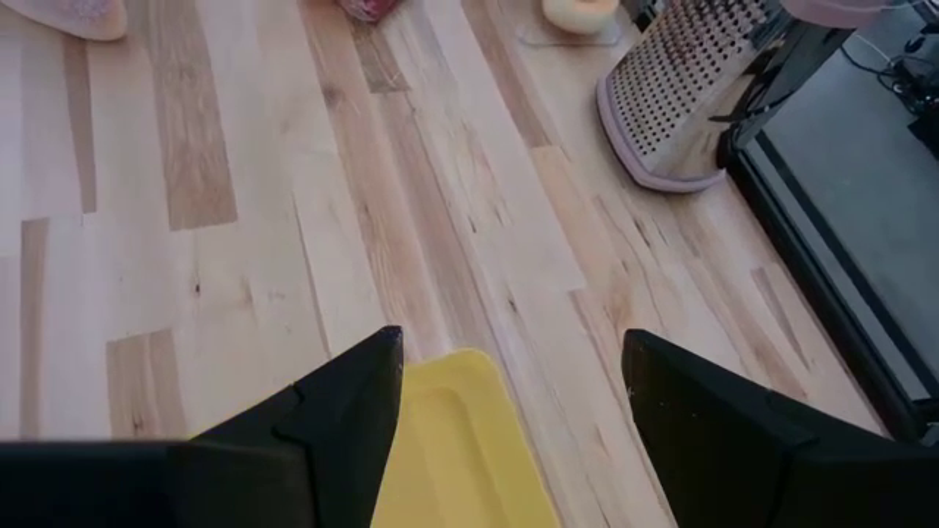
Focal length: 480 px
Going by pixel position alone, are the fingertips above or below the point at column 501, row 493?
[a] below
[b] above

b

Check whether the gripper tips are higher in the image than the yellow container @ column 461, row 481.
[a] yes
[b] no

a

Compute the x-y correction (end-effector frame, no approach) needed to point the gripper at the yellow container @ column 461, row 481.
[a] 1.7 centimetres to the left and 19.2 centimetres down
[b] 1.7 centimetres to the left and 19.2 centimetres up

a

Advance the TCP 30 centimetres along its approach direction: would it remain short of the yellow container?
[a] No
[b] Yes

a

